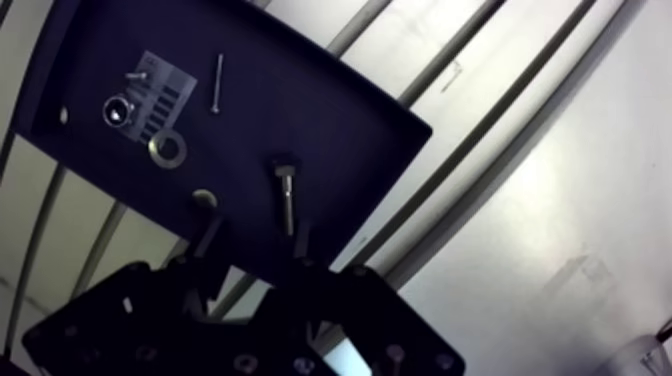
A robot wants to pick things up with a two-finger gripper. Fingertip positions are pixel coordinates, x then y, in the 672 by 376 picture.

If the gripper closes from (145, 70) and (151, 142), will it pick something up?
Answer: No

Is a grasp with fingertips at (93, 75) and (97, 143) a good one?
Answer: No

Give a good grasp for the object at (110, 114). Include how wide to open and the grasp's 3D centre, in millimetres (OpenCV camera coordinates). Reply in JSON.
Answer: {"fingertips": [[112, 76], [135, 139]], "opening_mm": 39, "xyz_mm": [-118, -51, 190]}

